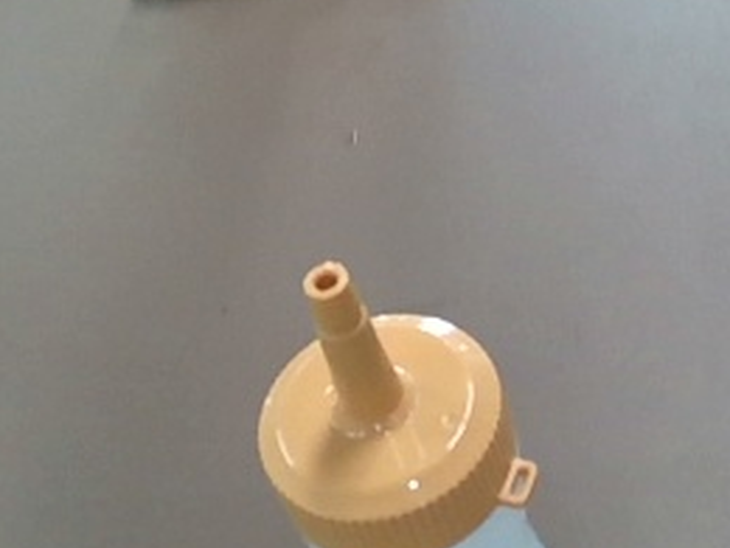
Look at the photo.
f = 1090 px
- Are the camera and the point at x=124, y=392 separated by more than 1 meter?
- No
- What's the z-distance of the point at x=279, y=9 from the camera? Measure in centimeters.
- Somewhere near 64.1 centimeters.
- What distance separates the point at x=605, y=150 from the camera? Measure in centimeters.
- Around 49.4 centimeters.
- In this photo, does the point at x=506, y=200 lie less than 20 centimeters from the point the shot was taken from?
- No
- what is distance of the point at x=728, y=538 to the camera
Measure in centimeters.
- Around 35.4 centimeters.
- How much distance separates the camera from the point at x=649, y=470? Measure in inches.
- The camera is 14.9 inches from the point at x=649, y=470.
